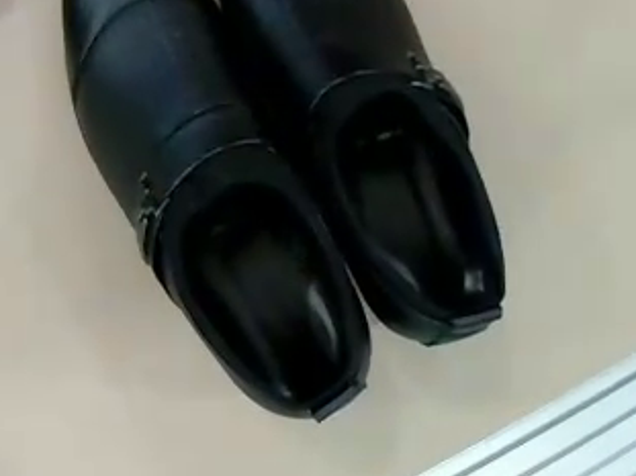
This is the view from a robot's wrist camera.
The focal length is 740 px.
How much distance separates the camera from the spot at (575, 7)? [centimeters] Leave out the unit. 40.6
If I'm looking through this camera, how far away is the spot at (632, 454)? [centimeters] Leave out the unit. 57.5
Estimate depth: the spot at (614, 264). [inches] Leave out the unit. 16.5
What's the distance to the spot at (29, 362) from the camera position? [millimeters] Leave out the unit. 381
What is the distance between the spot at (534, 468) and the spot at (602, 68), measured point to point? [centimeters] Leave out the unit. 33.1
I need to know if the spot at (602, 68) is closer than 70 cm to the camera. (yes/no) Yes.
